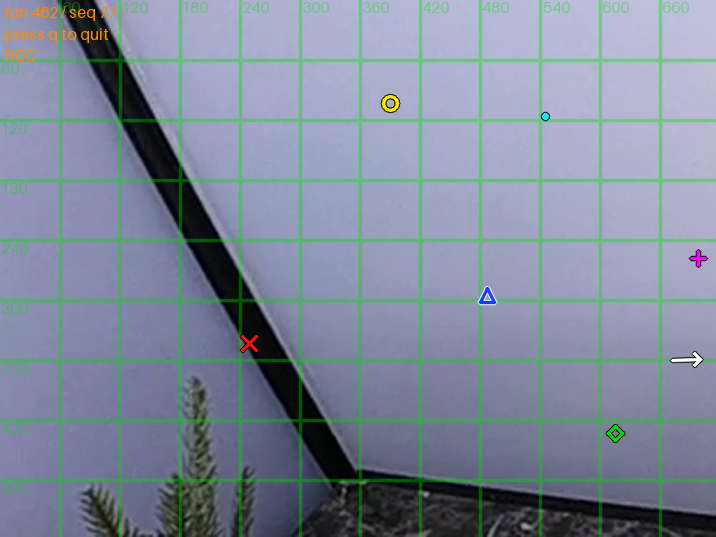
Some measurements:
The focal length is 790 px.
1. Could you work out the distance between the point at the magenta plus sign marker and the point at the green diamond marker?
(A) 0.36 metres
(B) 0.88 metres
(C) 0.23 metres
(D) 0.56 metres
C
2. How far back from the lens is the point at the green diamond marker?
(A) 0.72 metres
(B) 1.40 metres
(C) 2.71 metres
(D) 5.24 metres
A
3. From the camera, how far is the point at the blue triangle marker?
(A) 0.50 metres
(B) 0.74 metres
B
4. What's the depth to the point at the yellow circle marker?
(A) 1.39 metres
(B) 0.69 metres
B
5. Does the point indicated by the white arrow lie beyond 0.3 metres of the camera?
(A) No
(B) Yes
B
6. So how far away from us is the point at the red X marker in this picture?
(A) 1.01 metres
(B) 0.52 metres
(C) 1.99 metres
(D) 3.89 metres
A
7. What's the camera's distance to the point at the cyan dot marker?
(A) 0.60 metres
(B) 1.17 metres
A
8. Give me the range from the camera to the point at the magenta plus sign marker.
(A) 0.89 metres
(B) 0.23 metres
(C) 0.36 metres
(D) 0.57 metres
D
